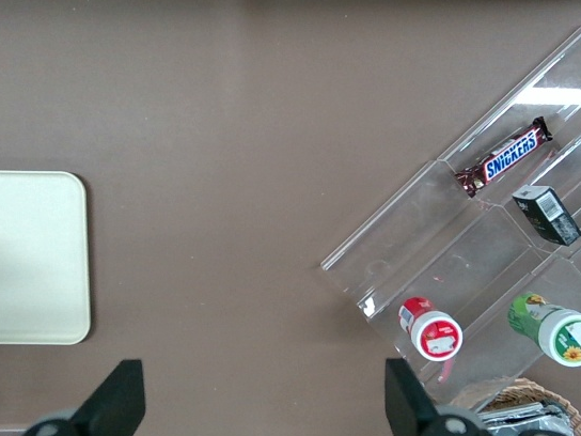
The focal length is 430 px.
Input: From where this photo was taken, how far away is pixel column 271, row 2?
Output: 584 millimetres
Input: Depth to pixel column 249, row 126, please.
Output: 602 millimetres
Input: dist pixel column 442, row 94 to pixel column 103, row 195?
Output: 504 millimetres
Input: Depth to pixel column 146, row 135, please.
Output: 602 millimetres
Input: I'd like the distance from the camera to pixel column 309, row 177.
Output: 609 millimetres
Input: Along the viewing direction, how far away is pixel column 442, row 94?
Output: 599 millimetres
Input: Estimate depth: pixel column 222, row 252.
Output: 619 millimetres
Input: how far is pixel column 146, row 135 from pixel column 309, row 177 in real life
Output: 238 millimetres
